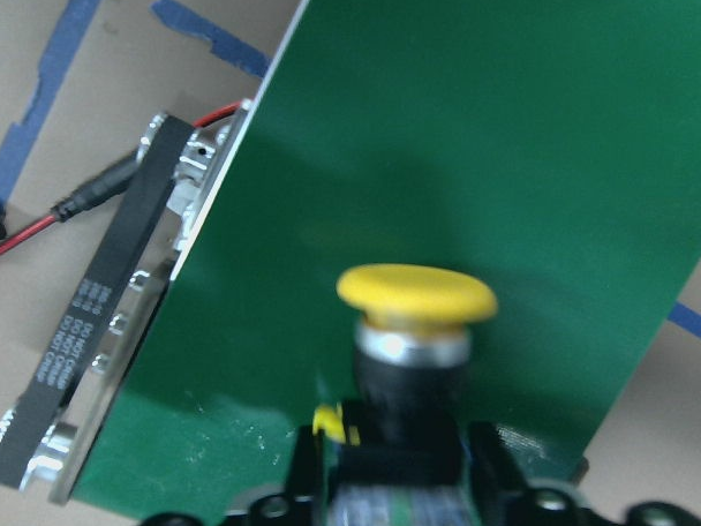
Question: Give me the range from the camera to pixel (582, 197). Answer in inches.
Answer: Close to 6.4 in.

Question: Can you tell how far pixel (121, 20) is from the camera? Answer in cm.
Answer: About 20.0 cm from the camera.

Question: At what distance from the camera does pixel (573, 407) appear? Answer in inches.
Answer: Its depth is about 7.0 in.

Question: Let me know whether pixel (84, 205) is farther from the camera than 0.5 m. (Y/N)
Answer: N.

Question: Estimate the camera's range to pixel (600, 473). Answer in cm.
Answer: I'd say 27.8 cm.

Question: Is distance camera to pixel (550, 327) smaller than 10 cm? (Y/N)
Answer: N.

